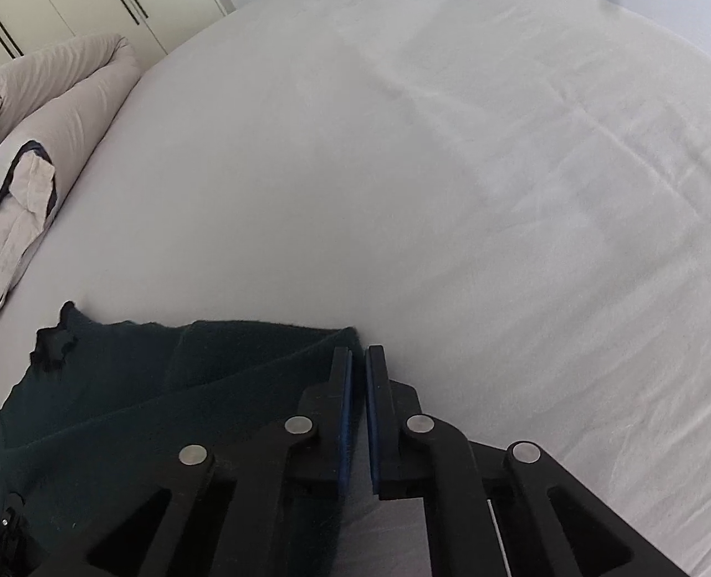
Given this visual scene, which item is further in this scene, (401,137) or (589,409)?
(401,137)

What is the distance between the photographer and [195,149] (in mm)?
342

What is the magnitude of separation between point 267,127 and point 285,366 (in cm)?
24.9

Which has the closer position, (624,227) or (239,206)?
(624,227)

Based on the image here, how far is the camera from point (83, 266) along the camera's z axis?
1.076ft

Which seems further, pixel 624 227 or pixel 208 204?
pixel 208 204

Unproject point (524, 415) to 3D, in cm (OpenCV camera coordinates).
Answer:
(7.0, 5.4, 12.4)

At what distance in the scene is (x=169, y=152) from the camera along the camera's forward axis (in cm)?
37.0

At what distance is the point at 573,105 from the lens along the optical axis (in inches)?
7.52

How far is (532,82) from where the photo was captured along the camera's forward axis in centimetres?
21.5

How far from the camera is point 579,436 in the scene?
11.0 cm

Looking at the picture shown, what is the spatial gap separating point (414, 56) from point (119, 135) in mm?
624

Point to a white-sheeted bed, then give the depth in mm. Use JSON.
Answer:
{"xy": [479, 162], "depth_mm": 196}

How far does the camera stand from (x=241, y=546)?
0.04 meters

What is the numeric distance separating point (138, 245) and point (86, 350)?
0.410 feet

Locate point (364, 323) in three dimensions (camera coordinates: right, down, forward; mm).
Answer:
(5, 17, 171)

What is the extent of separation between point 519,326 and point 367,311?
7.5 centimetres

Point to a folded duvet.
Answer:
(8, 176)

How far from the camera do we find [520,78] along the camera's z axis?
0.726 feet
